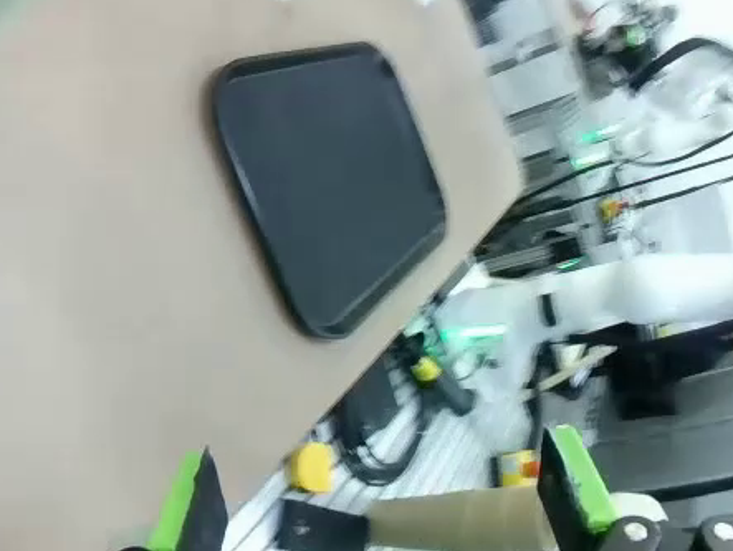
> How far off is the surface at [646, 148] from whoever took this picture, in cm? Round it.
210 cm
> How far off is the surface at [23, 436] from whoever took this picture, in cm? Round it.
29 cm
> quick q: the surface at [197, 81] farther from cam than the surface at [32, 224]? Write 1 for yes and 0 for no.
1
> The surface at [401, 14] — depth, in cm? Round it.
81 cm
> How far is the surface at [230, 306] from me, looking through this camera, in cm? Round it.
44 cm
